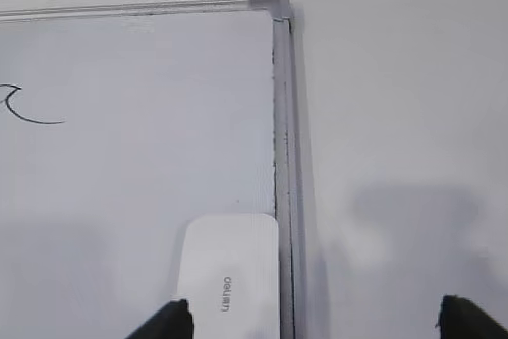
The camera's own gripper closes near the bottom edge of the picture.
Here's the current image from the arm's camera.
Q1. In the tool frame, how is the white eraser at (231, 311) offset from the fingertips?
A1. 4.5 centimetres left, 8.9 centimetres down and 14.1 centimetres forward

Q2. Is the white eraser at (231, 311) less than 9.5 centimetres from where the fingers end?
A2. Nope

